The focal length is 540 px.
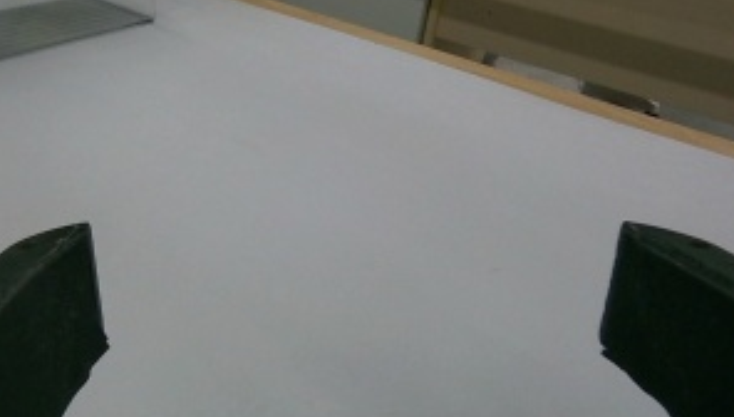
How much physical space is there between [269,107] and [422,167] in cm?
10.8

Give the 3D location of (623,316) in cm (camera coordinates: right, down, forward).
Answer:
(4.4, 1.9, 9.8)

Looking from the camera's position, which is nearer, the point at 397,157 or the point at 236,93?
the point at 397,157

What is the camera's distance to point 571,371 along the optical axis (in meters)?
0.207

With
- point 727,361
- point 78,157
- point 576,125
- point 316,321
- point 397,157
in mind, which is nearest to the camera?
point 727,361

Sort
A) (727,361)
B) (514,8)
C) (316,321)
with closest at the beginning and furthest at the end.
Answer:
(727,361)
(316,321)
(514,8)

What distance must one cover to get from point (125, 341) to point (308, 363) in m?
0.065

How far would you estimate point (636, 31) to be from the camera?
132.7 cm

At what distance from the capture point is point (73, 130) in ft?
0.938

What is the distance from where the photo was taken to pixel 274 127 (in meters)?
0.324

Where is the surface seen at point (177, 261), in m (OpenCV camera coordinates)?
(-0.079, 0.022, 0.216)

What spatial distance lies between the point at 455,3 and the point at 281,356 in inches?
57.88

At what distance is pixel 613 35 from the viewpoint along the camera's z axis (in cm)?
135.6

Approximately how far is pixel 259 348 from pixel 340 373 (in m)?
0.030

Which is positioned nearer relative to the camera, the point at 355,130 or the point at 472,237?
the point at 472,237

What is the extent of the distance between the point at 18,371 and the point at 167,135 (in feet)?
0.827

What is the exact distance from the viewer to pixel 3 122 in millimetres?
281

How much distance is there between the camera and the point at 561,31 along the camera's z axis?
1405 millimetres

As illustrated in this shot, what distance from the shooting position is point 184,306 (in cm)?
19.8

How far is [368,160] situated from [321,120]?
52mm

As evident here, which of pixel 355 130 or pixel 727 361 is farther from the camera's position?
pixel 355 130

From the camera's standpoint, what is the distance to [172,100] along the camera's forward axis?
0.332 metres

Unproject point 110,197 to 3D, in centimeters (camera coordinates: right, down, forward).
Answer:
(-12.2, -0.5, 24.3)
